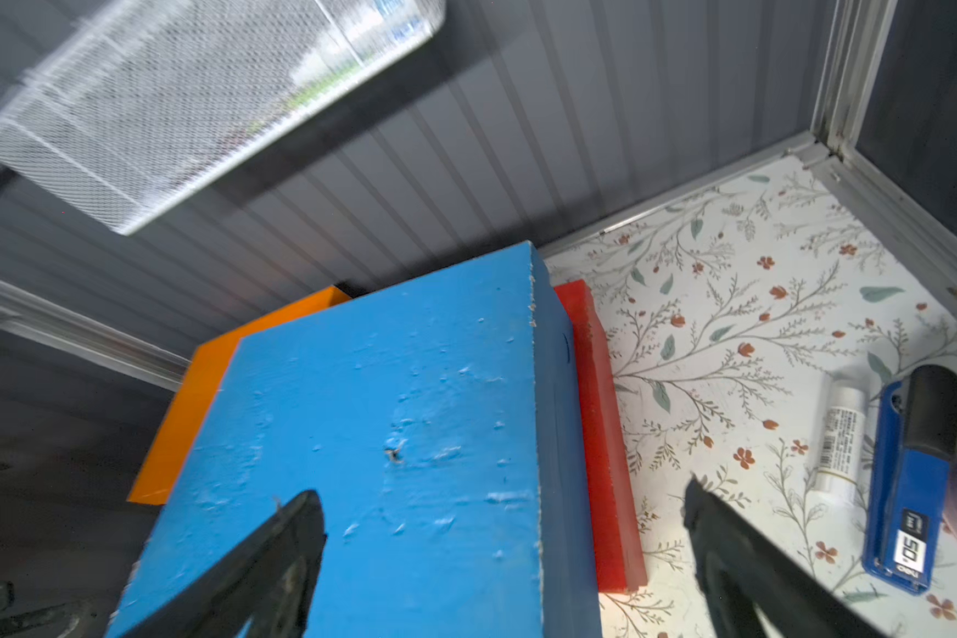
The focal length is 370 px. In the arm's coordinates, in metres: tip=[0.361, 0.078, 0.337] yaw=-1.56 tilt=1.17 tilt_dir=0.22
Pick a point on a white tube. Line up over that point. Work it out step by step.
White tube: pixel (847, 403)
Going straight down, the gripper lands at: (668, 583)
Error right in the image ≈ 0.179 m
Error up in the image ≈ 0.116 m
Image right, in the arm's axes = (cos(yaw), sin(yaw)) = (cos(-1.56), sin(-1.56)) = (0.011, -1.000)
Image up, in the arm's axes = (-sin(yaw), cos(yaw)) = (1.000, 0.011)
Move = error right × image right + error up × image up = 0.179 × (0.011, -1.000) + 0.116 × (1.000, 0.011) = (0.118, -0.178) m
Goal = tip + move = (0.361, 0.078) + (0.118, -0.178) = (0.479, -0.100) m
Distance to move = √(0.118² + (-0.178)²) = 0.214 m
Lined up already (within 0.02 m)? 0.214 ≥ 0.02, so no
